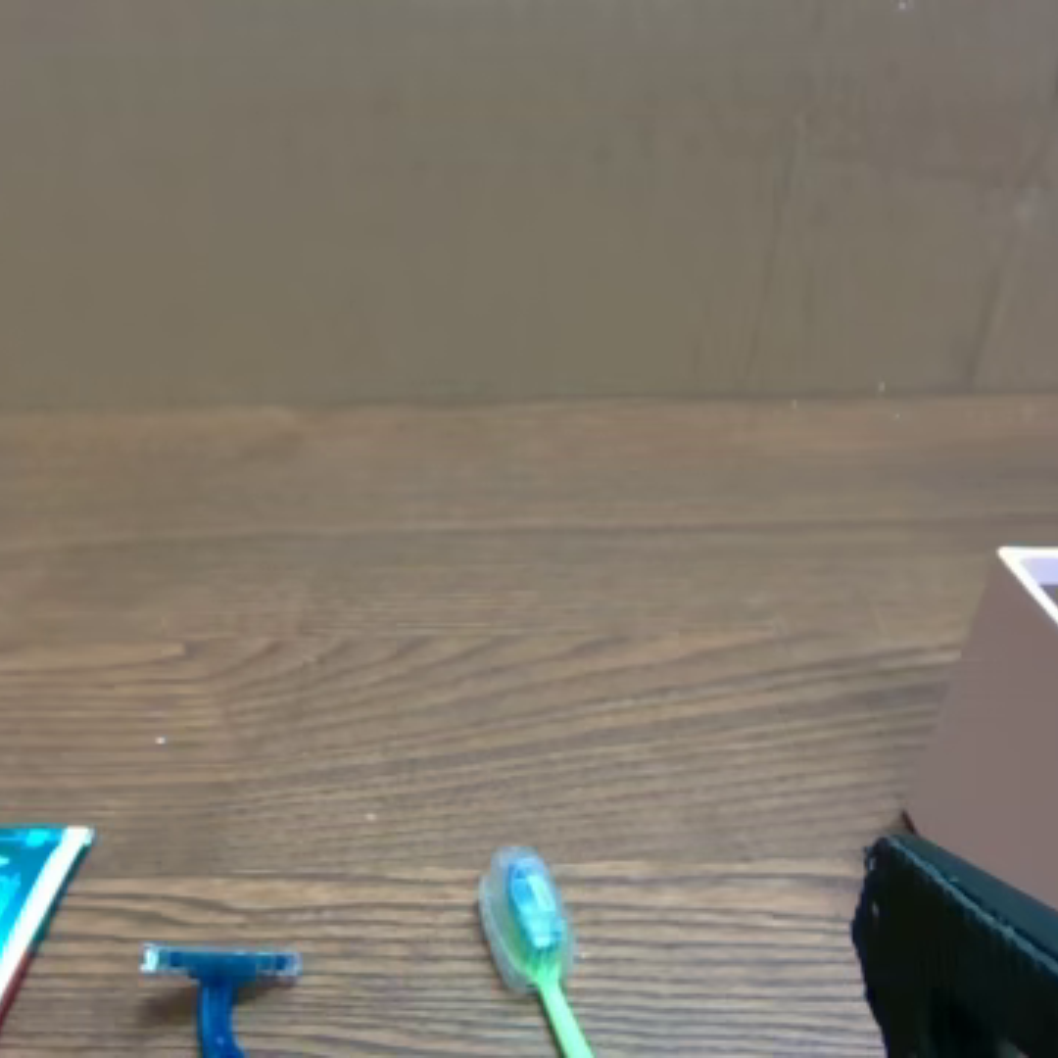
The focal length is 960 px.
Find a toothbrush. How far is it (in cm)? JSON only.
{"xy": [518, 897], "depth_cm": 26.2}
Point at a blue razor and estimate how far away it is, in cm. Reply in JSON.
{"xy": [224, 971], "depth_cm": 25.4}
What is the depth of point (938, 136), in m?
0.535
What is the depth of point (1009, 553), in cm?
26.1
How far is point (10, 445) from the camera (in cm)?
56.8
